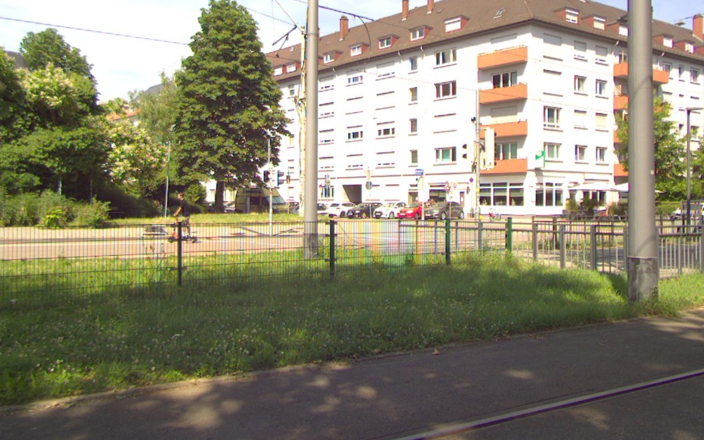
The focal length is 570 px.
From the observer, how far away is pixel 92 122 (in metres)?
31.6

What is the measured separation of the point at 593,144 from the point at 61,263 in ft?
162

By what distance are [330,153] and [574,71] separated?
2516 centimetres

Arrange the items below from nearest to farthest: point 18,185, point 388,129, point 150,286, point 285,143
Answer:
point 150,286, point 18,185, point 388,129, point 285,143

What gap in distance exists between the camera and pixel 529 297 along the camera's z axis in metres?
7.89

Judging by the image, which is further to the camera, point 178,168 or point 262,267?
point 178,168

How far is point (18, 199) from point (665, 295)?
28474mm

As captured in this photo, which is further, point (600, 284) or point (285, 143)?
point (285, 143)

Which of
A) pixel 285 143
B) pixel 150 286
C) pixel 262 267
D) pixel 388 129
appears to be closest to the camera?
pixel 150 286

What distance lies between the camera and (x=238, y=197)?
52.2 metres

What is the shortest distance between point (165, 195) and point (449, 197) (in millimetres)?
23807

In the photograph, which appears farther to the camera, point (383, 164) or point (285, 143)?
point (285, 143)

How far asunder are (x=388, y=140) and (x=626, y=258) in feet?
162

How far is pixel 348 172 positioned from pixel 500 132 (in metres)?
17.6

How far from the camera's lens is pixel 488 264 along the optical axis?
433 inches

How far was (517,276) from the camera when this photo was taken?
31.6 ft

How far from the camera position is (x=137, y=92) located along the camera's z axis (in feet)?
184

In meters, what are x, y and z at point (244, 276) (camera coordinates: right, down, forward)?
(-1.70, 0.86, 8.96)

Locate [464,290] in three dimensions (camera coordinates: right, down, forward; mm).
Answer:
(1534, 935, 8099)

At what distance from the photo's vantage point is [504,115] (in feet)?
158

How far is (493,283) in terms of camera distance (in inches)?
338

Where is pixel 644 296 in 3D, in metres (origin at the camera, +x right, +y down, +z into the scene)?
(3.79, 0.95, 7.84)

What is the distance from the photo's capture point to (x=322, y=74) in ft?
206
